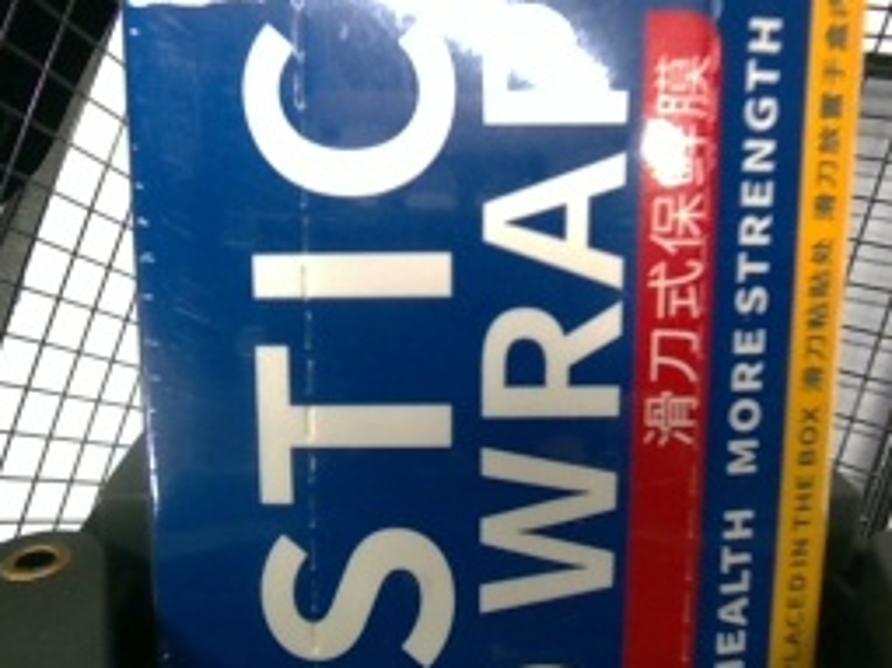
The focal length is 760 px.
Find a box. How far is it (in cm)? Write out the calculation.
Pixel: (452, 382)
Edge pixels: (148, 398), (830, 398)
Span in pixels = 830 - 148 = 682 px
Physical span ~ 5.8 cm
Depth = focal length * physical span / span in pixels = 760 * 5.8 / 682 = 6.5 cm
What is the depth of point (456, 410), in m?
0.064
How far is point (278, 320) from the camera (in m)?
0.063
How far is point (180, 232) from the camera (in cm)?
6.2
